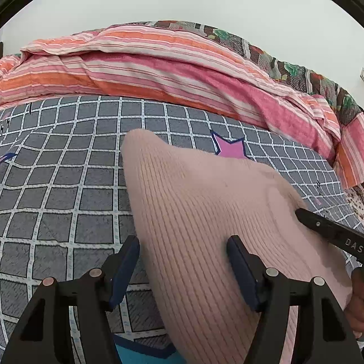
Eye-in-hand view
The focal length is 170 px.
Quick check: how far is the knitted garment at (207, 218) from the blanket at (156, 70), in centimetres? The distance is about 34.5 centimetres.
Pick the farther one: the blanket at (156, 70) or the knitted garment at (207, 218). The blanket, I'd say.
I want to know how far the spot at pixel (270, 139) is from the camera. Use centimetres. That's 37.2 centimetres.
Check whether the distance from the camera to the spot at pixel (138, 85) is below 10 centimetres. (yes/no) no
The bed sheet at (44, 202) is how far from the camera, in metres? Depth: 0.143 metres.
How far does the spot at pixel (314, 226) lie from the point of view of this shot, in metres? 0.146 metres.
